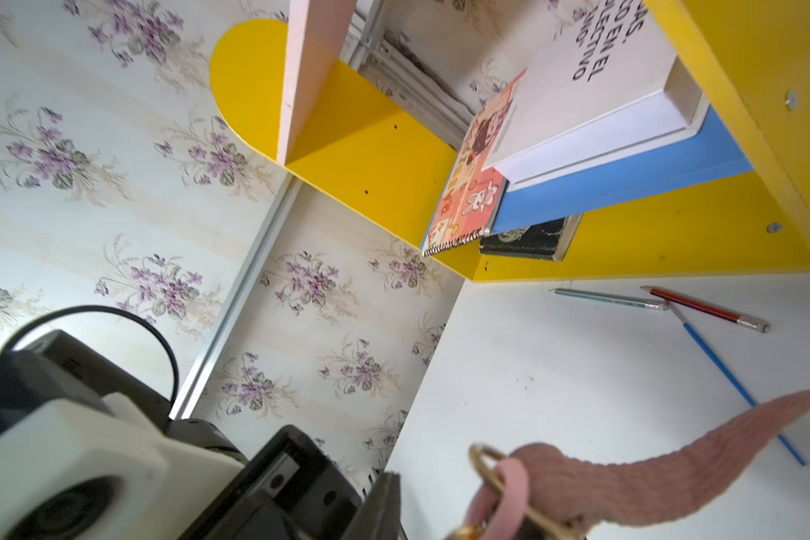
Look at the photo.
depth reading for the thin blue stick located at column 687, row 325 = 0.322 meters.
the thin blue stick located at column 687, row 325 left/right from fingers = 0.239 meters right.
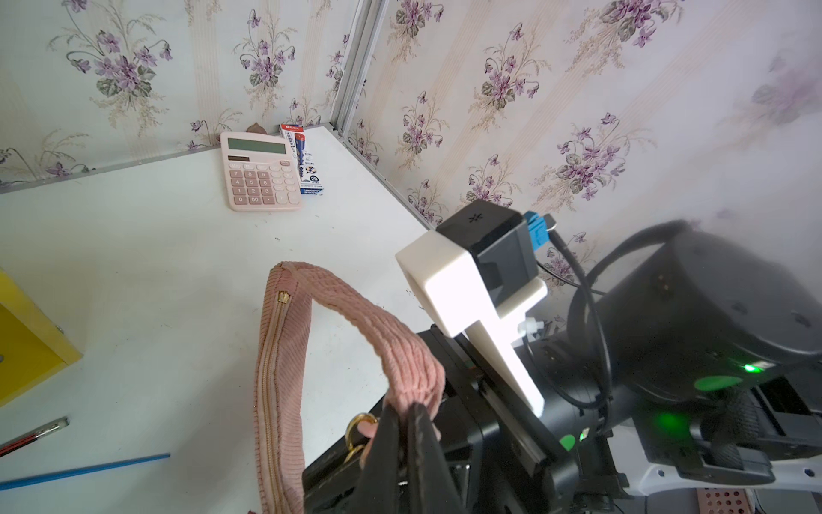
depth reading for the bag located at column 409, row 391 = 0.092 meters.
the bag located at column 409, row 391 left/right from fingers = 0.001 meters right.
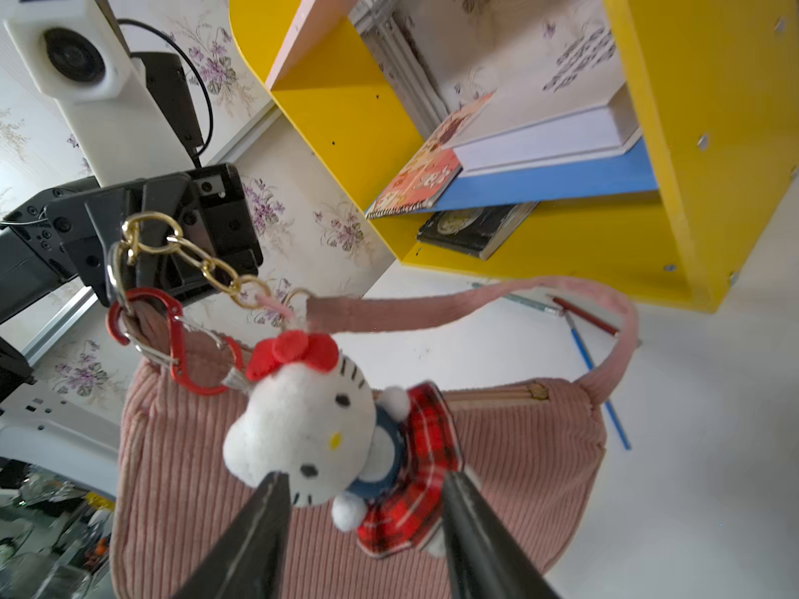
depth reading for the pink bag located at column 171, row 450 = 0.134 meters.
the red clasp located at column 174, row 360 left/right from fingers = 0.072 meters left.
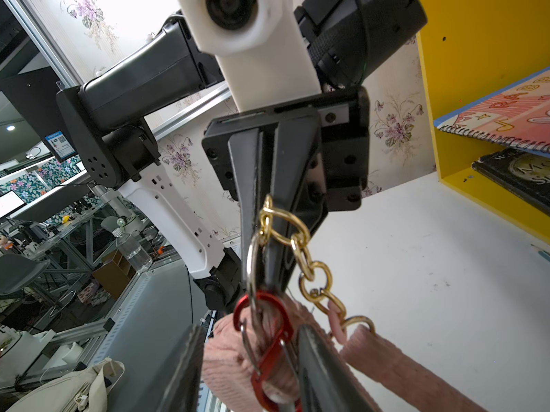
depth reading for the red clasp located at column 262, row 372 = 0.092 meters.
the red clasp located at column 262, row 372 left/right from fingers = 0.006 meters right.
